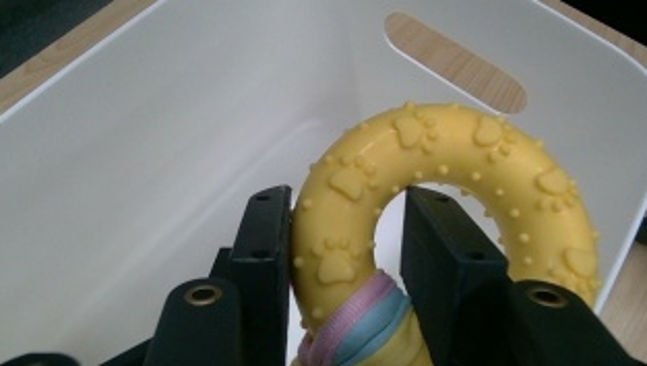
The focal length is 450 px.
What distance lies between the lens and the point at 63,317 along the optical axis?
22.1cm

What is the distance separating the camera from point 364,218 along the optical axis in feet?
0.270

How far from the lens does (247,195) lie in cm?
28.7

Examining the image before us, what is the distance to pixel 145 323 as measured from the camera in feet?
0.809

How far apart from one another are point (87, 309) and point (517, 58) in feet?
0.820

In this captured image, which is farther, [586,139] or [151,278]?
[151,278]

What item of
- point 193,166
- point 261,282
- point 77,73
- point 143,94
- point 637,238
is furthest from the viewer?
point 637,238

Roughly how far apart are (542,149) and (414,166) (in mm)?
26

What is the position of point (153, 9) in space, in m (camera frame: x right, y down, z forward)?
(-0.064, -0.065, 0.167)

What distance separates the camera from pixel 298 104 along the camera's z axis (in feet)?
0.981

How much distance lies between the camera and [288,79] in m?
0.274

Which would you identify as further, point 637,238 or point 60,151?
point 637,238

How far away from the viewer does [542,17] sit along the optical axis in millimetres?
187

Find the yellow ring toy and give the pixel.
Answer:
(528,187)

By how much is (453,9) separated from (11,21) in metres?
1.319

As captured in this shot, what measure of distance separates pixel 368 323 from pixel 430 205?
29mm

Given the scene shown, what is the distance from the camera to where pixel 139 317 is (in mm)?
248

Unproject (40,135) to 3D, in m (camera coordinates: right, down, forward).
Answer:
(-0.100, -0.017, 0.154)
